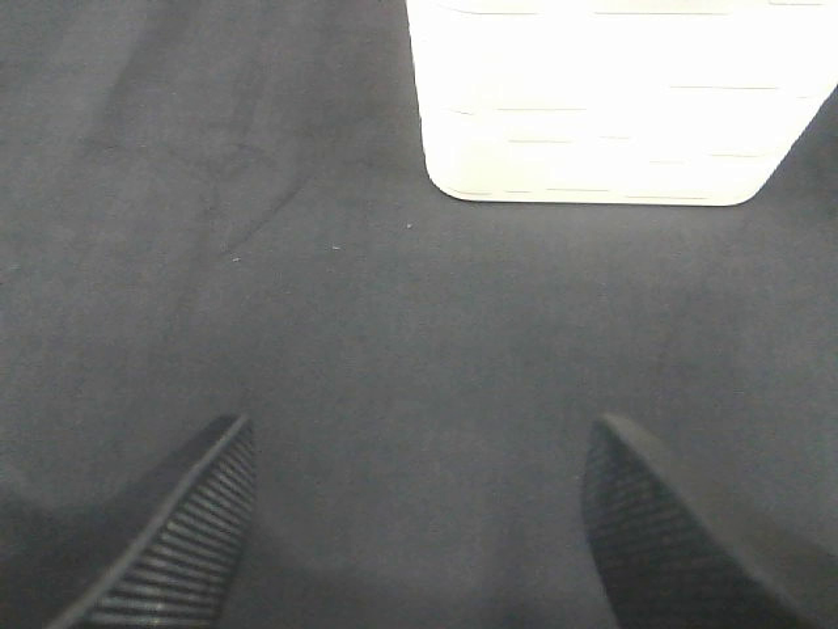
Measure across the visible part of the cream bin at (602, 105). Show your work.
Physical size ≈ 21.0 cm
Opposite edges: (418, 102), (824, 102)
Size in the image = 824 − 418 = 406 px
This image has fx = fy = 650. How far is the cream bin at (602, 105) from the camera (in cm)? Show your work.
Depth = focal length × physical size ÷ size in the image = 650 × 21.0 ÷ 406 = 33.6 cm
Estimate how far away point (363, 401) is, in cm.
35.2
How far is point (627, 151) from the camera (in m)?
0.376
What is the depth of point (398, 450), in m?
0.337
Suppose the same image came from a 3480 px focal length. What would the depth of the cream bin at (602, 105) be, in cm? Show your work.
Depth = focal length × physical size ÷ size in the image = 3480 × 21.0 ÷ 406 = 180.0 cm
